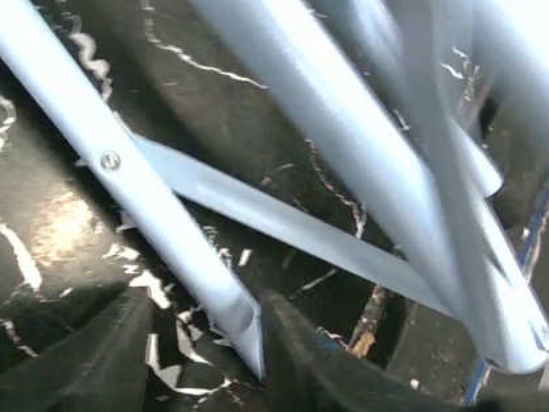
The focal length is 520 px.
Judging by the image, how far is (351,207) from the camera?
20.8 centimetres

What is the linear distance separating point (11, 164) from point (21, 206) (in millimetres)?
11

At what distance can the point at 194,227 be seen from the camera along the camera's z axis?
0.454ft

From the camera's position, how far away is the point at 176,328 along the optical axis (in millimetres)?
158

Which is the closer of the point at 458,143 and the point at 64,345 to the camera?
the point at 64,345

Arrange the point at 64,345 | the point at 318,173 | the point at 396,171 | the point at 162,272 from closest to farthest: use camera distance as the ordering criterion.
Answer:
the point at 64,345, the point at 396,171, the point at 162,272, the point at 318,173

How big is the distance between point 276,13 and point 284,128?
7.5 cm

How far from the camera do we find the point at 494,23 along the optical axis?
11.3 centimetres

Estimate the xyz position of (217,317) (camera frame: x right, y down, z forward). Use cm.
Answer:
(-1.8, 3.5, 15.8)

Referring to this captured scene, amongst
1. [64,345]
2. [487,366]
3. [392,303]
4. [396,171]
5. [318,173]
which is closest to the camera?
[64,345]

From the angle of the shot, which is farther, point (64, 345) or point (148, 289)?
point (148, 289)

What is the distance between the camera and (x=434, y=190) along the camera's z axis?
0.141 metres

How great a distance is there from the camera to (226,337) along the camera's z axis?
16.9cm

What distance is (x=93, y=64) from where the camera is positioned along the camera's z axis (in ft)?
0.467

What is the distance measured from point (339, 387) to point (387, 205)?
6.6 cm

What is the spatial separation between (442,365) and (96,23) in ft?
0.690

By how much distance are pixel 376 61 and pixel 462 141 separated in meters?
0.032

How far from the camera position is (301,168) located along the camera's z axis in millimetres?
191

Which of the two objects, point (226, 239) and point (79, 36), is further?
point (226, 239)

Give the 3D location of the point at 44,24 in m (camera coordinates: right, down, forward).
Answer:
(-0.054, -0.043, 0.118)

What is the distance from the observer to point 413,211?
13.7 cm

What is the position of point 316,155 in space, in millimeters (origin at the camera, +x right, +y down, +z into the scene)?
(15, -19, 196)

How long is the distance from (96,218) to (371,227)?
0.115 metres
